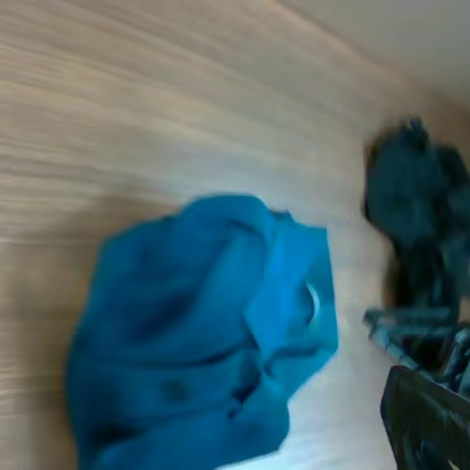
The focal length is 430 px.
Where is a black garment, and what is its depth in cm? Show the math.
Location: (424, 197)
Endpoints: (399, 128), (459, 306)
Span in pixels = √((459 − 399)² + (306 − 128)²) = 188 px
Physical span ≈ 25.6 cm
Depth = focal length × physical span / span in pixels = 430 × 25.6 / 188 = 58.6 cm
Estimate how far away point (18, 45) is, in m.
0.299
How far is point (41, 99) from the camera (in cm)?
30.7
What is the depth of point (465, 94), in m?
0.657
